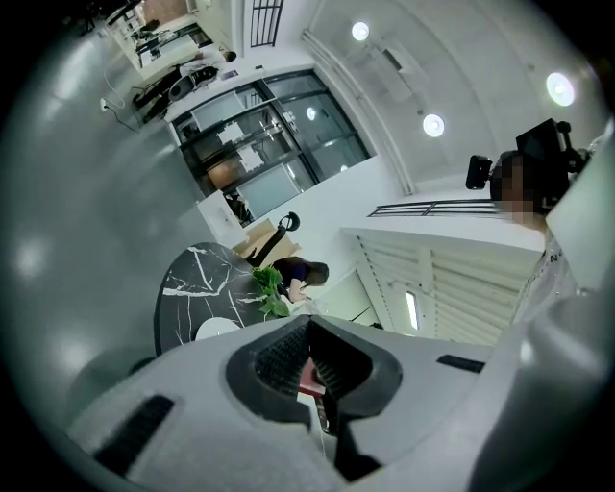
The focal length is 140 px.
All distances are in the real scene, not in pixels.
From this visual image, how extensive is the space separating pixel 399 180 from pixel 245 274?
15.308 feet

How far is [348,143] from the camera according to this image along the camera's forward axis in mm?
3546

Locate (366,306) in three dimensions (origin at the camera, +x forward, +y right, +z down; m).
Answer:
(4.251, 1.852, 1.927)

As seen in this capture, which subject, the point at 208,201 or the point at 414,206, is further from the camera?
the point at 414,206

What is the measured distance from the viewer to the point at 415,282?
8.017ft

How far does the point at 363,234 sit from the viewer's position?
284.6 centimetres

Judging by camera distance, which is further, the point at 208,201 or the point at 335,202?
the point at 335,202

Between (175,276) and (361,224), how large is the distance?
3.152 m

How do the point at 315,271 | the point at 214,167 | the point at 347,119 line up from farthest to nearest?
the point at 347,119 → the point at 214,167 → the point at 315,271

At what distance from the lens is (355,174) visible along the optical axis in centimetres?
339.2

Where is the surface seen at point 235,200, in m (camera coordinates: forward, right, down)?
(2.607, -1.420, -0.891)

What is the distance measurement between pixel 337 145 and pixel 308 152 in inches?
35.18

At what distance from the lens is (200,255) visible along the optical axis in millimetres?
301

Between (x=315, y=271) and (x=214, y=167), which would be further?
(x=214, y=167)

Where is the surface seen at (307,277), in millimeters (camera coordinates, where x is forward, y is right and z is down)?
(1312, -13, 290)

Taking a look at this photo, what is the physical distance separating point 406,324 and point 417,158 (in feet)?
14.825

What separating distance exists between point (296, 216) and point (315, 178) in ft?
8.695

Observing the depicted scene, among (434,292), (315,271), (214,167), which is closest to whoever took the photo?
(315,271)

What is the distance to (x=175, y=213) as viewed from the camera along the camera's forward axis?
1425 mm

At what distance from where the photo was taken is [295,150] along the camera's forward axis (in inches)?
128.82

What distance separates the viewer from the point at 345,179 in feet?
11.004

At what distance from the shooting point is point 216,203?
2.354 metres

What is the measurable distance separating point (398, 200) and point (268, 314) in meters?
4.359
